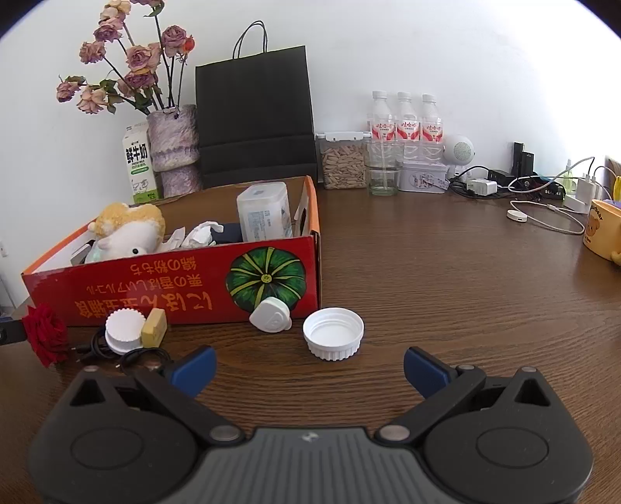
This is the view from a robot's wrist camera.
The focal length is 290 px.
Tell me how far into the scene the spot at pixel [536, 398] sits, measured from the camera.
6.2 centimeters.

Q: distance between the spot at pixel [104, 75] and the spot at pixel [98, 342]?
84.1 centimeters.

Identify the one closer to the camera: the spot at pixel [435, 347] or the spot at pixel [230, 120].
The spot at pixel [435, 347].

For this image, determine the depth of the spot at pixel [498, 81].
50.4 centimeters.

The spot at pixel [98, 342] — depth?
18.7 centimeters.

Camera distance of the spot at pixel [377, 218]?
41.9 centimeters.

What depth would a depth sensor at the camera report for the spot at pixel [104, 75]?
51.0 centimeters.

